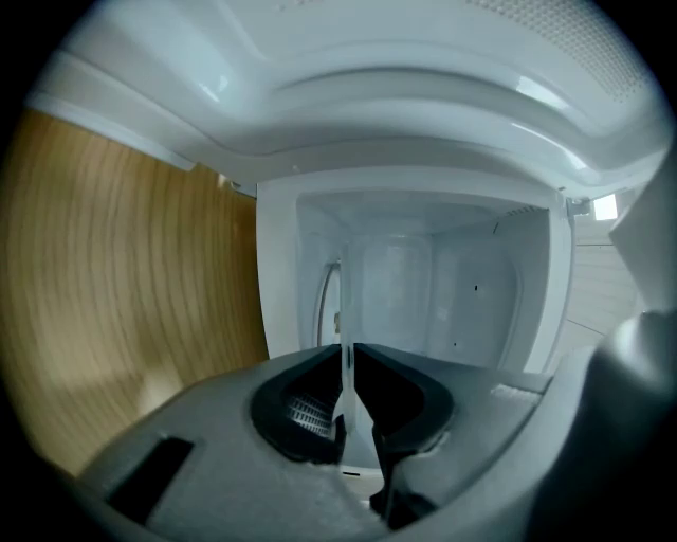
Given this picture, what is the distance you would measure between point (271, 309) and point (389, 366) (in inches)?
2.94

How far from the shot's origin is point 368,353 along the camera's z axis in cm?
8.4

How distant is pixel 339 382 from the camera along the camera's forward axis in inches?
3.68

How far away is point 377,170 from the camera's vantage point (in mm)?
74

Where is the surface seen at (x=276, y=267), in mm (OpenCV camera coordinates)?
(-38, -1, 92)

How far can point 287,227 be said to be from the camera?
90 millimetres

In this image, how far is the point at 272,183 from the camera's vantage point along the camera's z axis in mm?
85

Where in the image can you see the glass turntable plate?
[330,296]

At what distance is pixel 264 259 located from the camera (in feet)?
0.303

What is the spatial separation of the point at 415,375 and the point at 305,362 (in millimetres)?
52

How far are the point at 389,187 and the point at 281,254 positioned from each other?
0.071 metres

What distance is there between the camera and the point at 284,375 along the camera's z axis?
6.0 cm

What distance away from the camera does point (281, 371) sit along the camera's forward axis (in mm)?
64

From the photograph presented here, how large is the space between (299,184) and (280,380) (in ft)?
0.323

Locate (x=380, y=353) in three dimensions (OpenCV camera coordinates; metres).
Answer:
(0.023, 0.047, 0.082)
